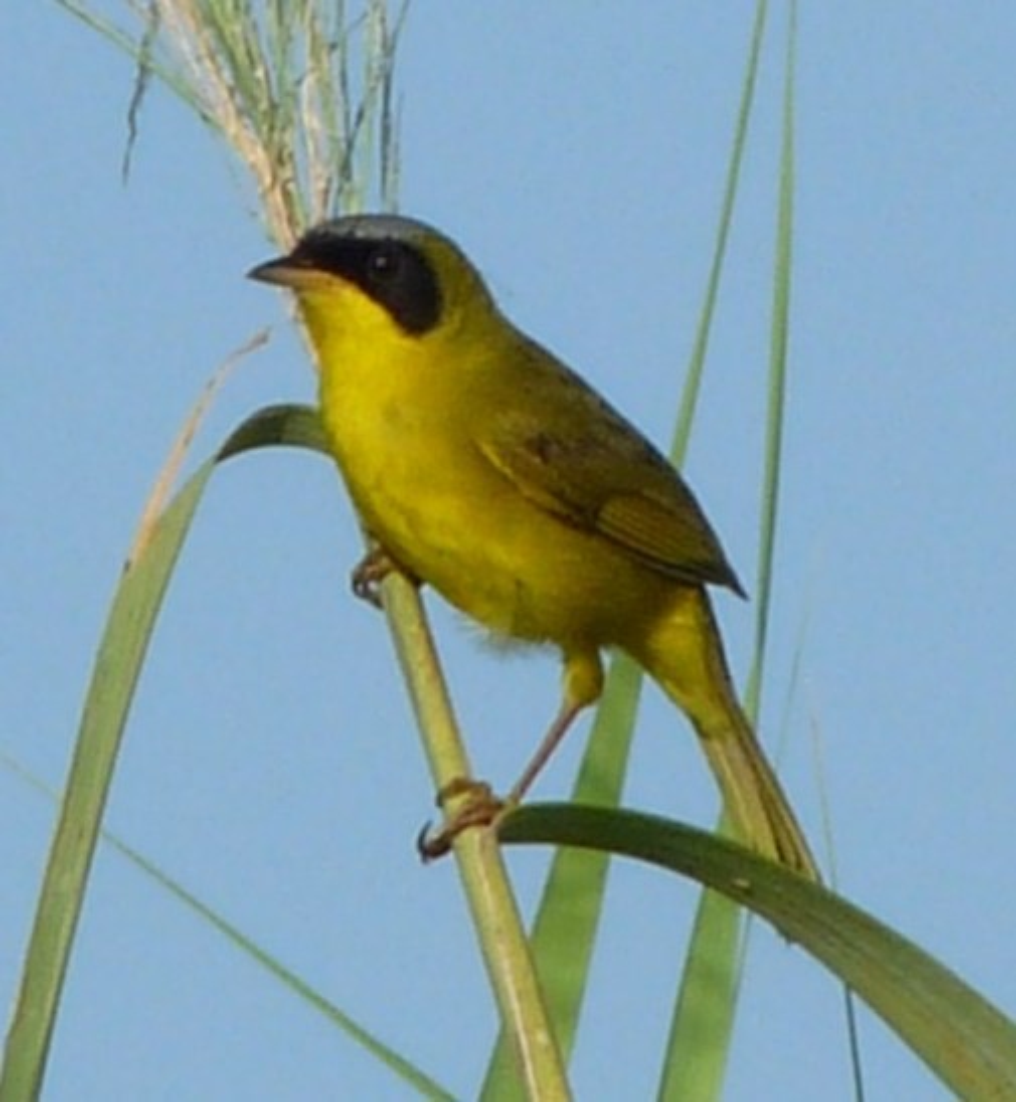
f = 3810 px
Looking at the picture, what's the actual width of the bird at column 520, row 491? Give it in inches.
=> 1.8 inches
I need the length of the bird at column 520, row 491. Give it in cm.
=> 12.0 centimeters
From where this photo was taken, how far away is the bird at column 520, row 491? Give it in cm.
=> 55.9 centimeters
